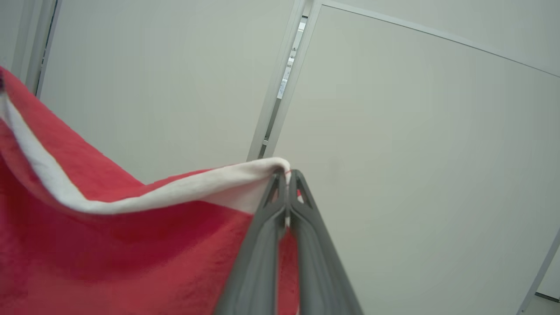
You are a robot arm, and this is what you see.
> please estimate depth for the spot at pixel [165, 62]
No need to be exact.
Roughly 79 centimeters.
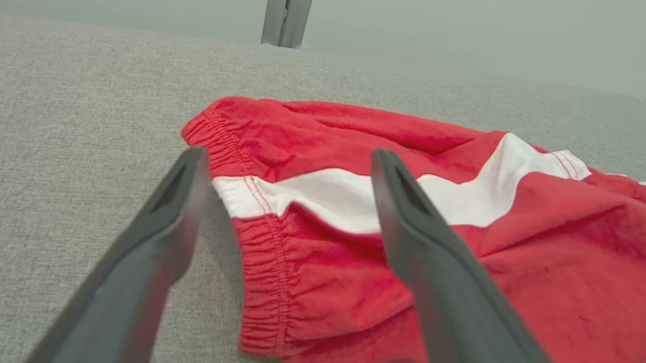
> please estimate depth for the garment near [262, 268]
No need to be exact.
Roughly 16 centimeters.
